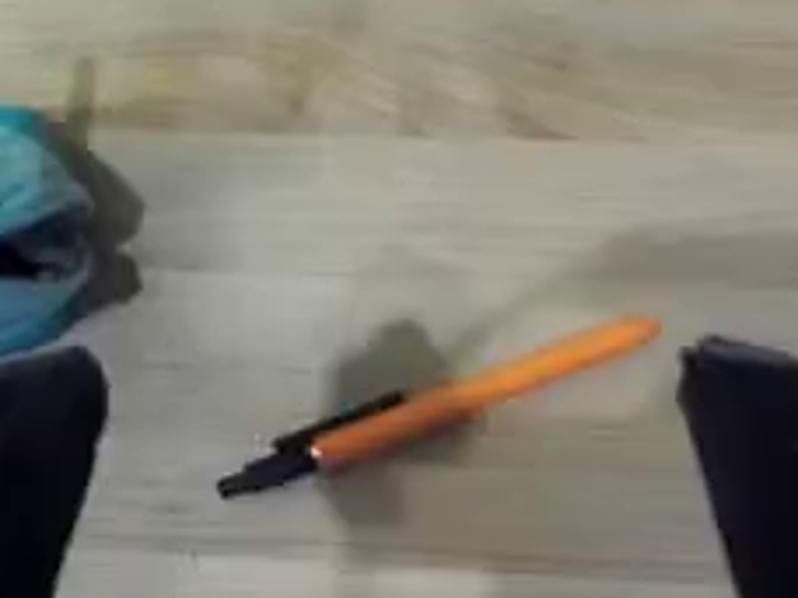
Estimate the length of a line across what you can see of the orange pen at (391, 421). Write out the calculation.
True span ≈ 14.6 cm
Endpoints: (218, 487), (657, 322)
Apparent span = √((657 − 218)² + (487 − 322)²) = 469 px
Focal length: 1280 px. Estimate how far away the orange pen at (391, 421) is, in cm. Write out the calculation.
Distance from the camera = focal length × true span / apparent span = 1280 × 14.6 / 469 = 39.8 cm
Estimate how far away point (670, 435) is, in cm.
39.7
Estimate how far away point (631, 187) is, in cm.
40.3
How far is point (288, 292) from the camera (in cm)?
41.2
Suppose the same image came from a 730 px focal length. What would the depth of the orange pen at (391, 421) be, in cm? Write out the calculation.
Distance from the camera = focal length × true span / apparent span = 730 × 14.6 / 469 = 22.7 cm
